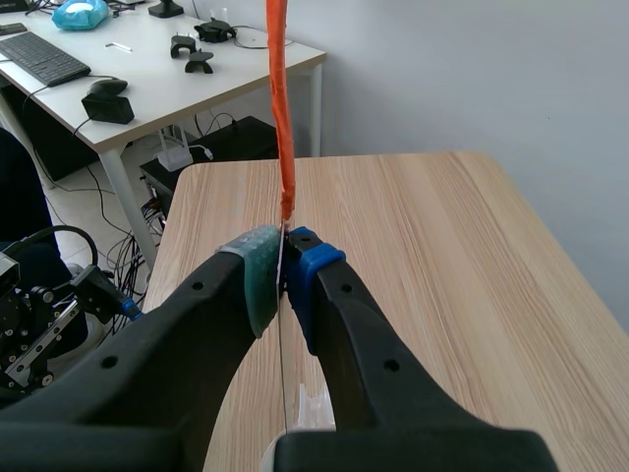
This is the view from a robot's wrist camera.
* **farther from camera (pixel column 498, row 95 vs pixel column 164, row 49):** pixel column 164, row 49
* **camera proximity pixel column 338, row 205 vs pixel column 554, row 392:** pixel column 554, row 392
* **measured depth of pixel column 400, row 169 (m):** 0.717
* **pixel column 400, row 169 / pixel column 338, row 205 distance (m):** 0.156
* **pixel column 599, row 444 depth estimate (m):** 0.377
